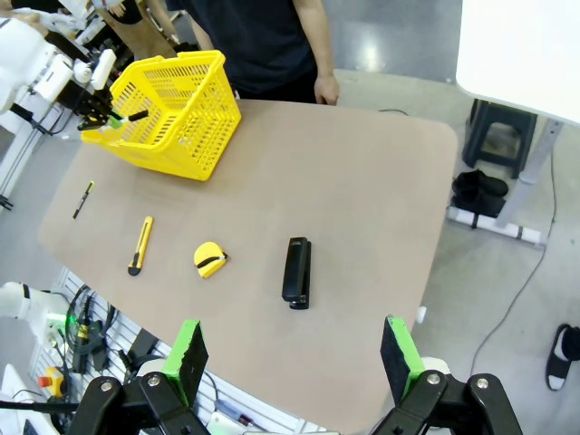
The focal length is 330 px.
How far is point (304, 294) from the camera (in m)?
0.510
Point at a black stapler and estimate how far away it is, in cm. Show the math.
Pixel: (296, 272)
Opposite edges: (294, 308), (298, 237)
Span in the image = sqrt((298 - 294)^2 + (308 - 237)^2) = 71 px
Physical span: about 11.8 cm
Distance = focal length * physical span / span in the image = 330 * 11.8 / 71 = 54.8 cm
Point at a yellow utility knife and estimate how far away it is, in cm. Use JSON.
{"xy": [136, 265], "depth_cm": 68.6}
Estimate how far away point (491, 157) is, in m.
1.374
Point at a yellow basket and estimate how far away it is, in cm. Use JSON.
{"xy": [184, 91], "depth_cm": 76.2}
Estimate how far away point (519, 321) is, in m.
1.142
